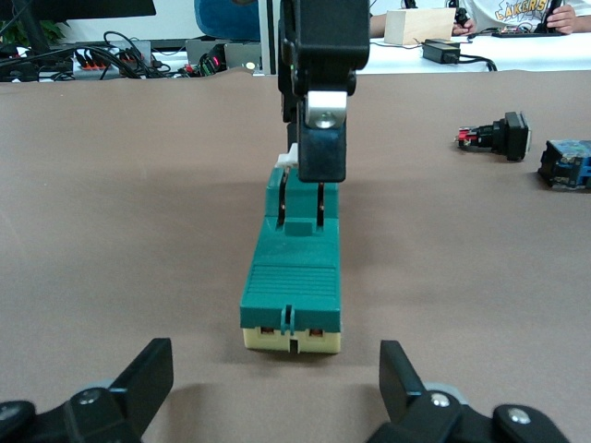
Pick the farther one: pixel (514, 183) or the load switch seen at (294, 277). pixel (514, 183)
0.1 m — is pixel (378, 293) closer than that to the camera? nope
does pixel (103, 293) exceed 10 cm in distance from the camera yep
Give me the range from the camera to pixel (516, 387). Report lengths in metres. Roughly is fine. 0.15 m
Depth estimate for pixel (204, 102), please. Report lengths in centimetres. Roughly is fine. 54 cm
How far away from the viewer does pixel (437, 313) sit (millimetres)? 181 mm
